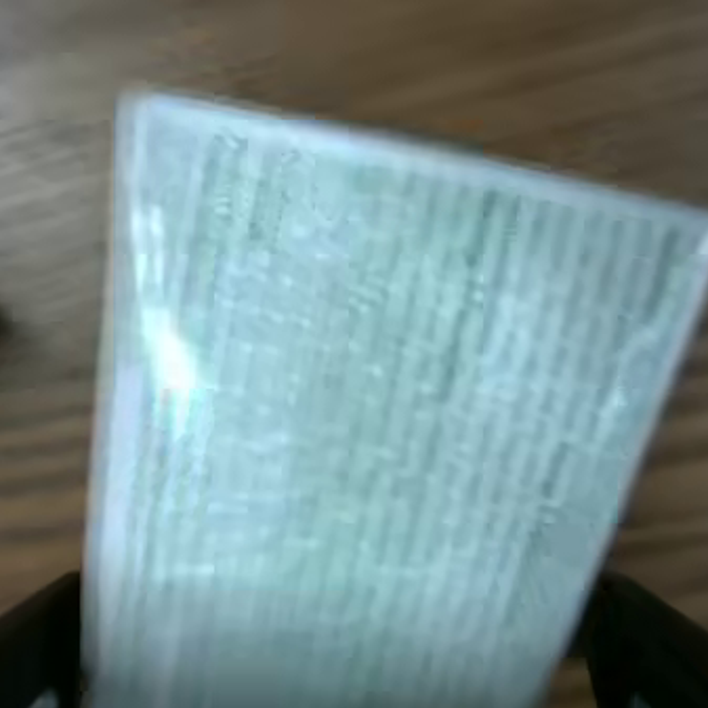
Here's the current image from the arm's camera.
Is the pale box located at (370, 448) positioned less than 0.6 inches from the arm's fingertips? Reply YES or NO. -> NO
